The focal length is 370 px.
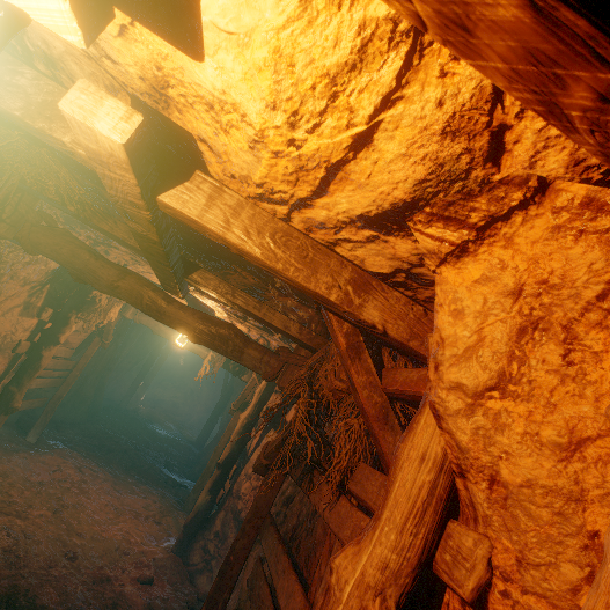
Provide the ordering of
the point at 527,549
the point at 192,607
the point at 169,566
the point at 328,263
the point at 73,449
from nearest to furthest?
the point at 527,549, the point at 328,263, the point at 192,607, the point at 169,566, the point at 73,449

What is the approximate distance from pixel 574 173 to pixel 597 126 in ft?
2.48

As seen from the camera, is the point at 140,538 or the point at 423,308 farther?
the point at 140,538

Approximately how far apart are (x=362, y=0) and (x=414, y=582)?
2208 mm

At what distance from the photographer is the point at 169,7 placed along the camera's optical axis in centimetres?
125

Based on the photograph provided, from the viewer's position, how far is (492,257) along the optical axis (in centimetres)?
161

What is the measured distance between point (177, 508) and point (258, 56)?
10.3 m

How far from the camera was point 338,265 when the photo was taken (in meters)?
2.24

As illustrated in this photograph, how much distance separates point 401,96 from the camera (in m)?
1.32

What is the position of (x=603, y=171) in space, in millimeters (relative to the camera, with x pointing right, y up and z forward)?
(979, 435, 1231)

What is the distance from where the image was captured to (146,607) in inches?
207

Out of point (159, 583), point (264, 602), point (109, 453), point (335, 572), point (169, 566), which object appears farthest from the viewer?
point (109, 453)

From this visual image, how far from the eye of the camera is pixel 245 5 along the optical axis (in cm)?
115

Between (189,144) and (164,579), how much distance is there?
7.09 meters

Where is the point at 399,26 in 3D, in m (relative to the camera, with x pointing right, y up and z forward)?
(0.28, 0.83, 1.13)

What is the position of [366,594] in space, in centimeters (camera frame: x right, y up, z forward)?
(27, -127, 160)

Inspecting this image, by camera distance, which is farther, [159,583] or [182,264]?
[159,583]

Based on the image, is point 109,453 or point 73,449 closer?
point 73,449

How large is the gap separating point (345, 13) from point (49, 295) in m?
7.78

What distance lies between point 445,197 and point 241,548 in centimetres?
402

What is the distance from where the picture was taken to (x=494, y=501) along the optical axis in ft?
4.96

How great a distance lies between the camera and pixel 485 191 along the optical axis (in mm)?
1503

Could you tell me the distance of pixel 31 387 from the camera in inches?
311
